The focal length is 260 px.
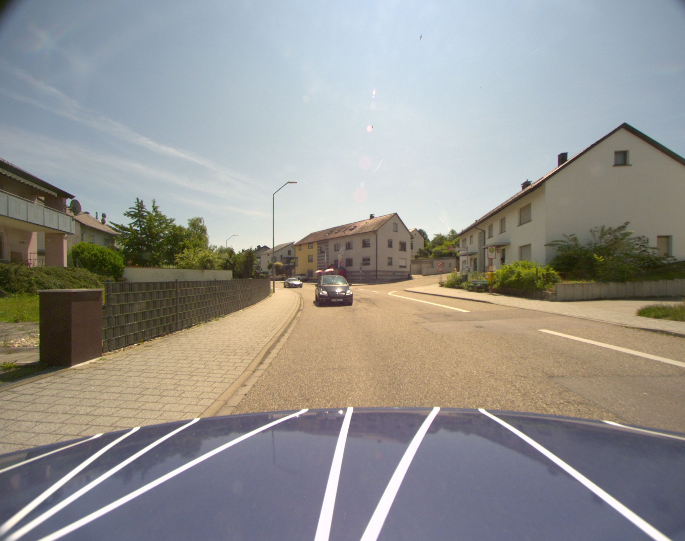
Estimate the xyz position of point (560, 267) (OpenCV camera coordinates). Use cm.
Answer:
(1176, -12, 1340)

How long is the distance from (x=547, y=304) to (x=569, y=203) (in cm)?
815

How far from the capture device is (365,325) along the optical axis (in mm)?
8236

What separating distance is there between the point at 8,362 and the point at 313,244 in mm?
46883

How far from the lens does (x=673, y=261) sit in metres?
14.2

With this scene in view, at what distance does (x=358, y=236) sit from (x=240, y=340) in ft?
118

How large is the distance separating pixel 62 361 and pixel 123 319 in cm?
119

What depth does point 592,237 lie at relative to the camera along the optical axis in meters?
14.7

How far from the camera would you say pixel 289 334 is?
7.51m

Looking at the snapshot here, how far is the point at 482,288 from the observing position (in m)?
17.0

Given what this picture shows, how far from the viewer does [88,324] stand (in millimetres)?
4247

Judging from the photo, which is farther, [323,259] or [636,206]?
[323,259]

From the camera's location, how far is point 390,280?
38274 millimetres

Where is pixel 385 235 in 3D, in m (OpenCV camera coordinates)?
(6.57, -5.27, 38.95)

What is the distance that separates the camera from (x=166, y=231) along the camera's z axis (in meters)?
39.0

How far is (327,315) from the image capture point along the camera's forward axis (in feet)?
35.3

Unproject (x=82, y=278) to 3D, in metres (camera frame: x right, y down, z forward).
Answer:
(-15.13, 0.48, 15.45)

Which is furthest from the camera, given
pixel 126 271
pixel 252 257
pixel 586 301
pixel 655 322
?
pixel 252 257

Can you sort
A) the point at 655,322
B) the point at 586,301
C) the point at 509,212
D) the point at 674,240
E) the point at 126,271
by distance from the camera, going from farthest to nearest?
1. the point at 126,271
2. the point at 509,212
3. the point at 674,240
4. the point at 586,301
5. the point at 655,322

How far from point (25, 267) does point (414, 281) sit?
3553 centimetres

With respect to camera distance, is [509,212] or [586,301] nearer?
[586,301]

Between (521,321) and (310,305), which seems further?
(310,305)

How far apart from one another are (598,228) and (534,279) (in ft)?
22.7
